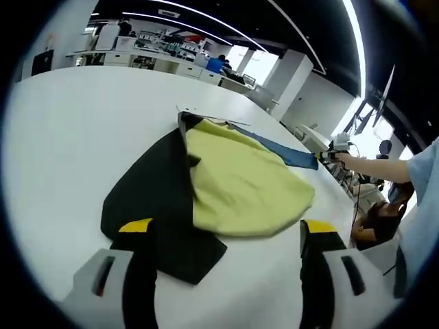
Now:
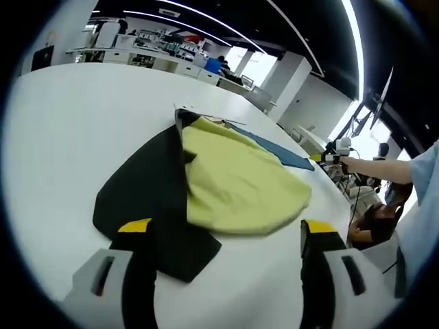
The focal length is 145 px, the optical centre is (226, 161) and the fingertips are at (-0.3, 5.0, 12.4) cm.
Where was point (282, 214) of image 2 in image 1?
[285, 215]
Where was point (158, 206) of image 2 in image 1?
[161, 209]
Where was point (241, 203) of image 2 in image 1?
[244, 204]
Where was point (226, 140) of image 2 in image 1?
[230, 142]
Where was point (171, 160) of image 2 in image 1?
[175, 163]
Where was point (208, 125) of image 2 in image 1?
[211, 127]
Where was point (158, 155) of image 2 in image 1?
[162, 159]
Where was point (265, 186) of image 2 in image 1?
[269, 187]
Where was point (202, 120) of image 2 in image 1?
[205, 123]
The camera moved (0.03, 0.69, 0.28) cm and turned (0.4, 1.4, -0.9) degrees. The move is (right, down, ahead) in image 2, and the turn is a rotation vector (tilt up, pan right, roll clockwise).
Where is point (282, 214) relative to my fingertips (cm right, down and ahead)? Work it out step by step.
Same point in image 1: (285, 215)
Lens distortion: too large to triangulate
Depth: about 22.7 cm
Right of the camera: about 9.7 cm
Down from the camera: about 9.2 cm
Offset = (right, down, depth) - fingertips = (9.7, 9.2, 22.7) - (-0.3, 5.0, 12.4) = (10.0, 4.2, 10.3) cm
Between the fingers? no
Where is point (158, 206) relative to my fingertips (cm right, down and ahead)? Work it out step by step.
Same point in image 1: (161, 209)
Lens distortion: too large to triangulate
Depth: about 14.3 cm
Right of the camera: about -7.6 cm
Down from the camera: about 5.1 cm
Offset = (right, down, depth) - fingertips = (-7.6, 5.1, 14.3) - (-0.3, 5.0, 12.4) = (-7.3, 0.1, 1.9) cm
Between the fingers? no
